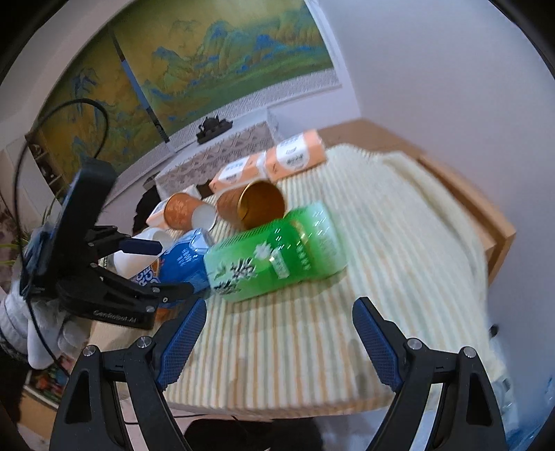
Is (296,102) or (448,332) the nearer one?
(448,332)

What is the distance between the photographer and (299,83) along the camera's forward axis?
1310mm

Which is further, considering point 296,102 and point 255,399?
point 296,102

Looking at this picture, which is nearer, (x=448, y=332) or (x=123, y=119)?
(x=448, y=332)

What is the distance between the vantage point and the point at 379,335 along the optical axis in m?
0.077

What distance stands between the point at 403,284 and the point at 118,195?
2433mm

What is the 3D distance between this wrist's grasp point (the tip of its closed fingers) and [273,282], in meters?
0.053

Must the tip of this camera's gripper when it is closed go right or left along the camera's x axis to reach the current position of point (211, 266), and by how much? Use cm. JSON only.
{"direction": "left", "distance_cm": 6.2}

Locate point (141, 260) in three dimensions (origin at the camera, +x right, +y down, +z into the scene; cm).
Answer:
(-20.5, 3.0, 27.3)

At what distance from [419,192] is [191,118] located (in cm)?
174.4

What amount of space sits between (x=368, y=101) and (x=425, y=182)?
1389 millimetres

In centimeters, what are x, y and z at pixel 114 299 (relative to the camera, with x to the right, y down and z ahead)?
(-12.4, 4.5, 12.2)

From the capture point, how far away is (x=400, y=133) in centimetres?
99.5

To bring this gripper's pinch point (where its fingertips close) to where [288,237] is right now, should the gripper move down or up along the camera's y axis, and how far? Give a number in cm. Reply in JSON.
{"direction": "up", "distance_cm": 3.8}

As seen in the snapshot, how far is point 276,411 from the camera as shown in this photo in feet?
0.425

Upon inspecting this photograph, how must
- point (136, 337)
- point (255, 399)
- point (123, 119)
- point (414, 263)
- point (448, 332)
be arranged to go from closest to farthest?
point (448, 332)
point (255, 399)
point (414, 263)
point (136, 337)
point (123, 119)

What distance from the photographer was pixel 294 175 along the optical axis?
14.78 inches

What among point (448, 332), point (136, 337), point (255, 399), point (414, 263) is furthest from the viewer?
point (136, 337)

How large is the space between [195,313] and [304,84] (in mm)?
1753

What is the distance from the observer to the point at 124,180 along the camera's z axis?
1648mm

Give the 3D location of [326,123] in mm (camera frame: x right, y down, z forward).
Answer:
(397, -962, 1538)

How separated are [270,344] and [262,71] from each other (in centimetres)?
172.5

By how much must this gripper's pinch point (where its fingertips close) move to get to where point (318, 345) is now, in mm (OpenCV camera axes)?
(32, 48, 25)

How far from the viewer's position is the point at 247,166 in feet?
1.217

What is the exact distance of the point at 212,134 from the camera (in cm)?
108.5

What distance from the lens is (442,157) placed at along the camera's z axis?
27.55 inches

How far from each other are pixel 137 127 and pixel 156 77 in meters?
0.475
